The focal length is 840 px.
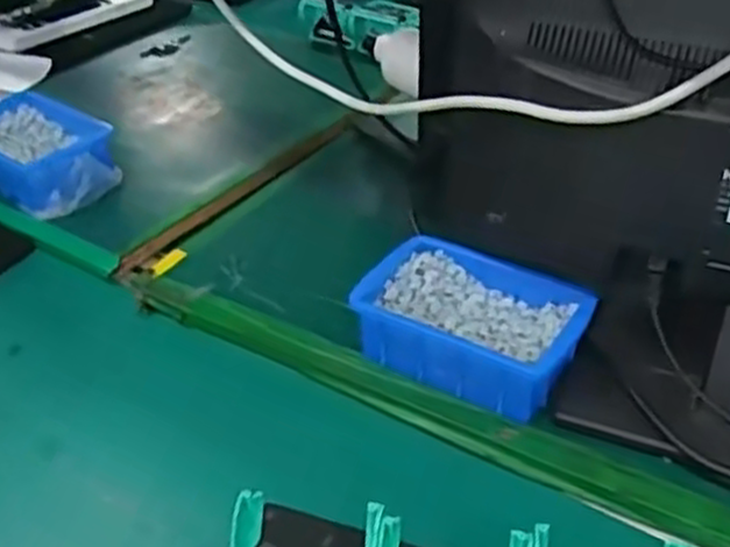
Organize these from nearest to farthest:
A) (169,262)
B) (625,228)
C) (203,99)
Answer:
(625,228)
(169,262)
(203,99)

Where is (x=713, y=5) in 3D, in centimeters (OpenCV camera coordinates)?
(19.6, -15.1, 46.6)

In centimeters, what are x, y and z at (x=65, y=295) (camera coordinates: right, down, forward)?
(-28.2, 2.0, 81.0)

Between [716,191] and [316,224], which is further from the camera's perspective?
[316,224]

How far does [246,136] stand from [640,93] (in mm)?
564

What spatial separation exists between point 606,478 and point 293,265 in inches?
12.42

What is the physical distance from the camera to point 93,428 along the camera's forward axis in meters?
0.872

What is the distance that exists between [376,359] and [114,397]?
40.0 centimetres

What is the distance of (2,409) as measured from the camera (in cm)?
79.8

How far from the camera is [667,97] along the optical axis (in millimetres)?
476

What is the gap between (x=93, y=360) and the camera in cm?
85.4

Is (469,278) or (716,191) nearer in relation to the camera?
(716,191)

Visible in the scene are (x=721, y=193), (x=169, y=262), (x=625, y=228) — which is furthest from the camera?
(x=169, y=262)

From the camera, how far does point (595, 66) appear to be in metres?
0.501

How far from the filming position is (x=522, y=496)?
3.415 ft

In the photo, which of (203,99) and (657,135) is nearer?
(657,135)

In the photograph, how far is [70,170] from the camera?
2.493ft

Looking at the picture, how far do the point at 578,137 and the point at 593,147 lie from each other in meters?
0.011

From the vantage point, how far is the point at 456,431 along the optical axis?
0.558m

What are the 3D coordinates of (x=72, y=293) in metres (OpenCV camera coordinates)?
(-0.278, 0.019, 0.816)

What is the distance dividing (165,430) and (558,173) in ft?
1.845

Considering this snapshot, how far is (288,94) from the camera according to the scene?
0.997 metres

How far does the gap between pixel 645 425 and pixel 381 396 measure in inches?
7.01
